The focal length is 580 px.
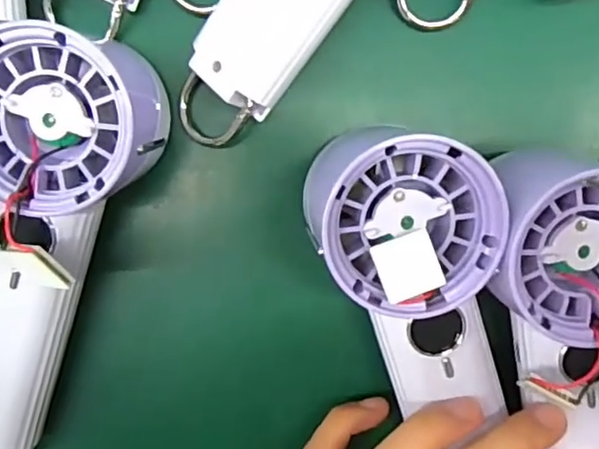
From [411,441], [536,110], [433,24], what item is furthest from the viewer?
[536,110]

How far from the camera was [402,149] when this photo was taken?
0.195m

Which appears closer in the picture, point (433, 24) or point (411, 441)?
point (411, 441)

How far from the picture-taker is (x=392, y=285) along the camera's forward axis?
7.88 inches

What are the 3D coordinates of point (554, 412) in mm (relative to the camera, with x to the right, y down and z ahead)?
(98, 72, 228)

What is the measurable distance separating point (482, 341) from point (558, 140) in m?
0.111

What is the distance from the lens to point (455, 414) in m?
0.221

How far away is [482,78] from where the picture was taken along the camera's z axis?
0.898 ft

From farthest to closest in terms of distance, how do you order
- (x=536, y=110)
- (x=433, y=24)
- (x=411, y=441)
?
(x=536, y=110) > (x=433, y=24) > (x=411, y=441)

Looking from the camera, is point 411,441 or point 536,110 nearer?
point 411,441

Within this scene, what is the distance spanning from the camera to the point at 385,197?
20.6 cm

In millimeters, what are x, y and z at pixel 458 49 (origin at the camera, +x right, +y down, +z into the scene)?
(73, -81, 267)

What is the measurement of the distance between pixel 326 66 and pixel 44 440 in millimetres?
212

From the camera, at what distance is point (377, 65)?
10.58 inches

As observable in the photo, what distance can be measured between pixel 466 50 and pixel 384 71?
38 millimetres

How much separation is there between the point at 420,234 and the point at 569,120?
0.127 m

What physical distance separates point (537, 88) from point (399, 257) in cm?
13.1

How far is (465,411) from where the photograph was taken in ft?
0.729

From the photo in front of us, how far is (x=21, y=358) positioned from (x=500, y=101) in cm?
23.6

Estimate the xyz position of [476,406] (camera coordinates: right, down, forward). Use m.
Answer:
(0.067, 0.069, 0.224)

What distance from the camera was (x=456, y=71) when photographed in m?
0.272

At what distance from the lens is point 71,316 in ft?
0.754
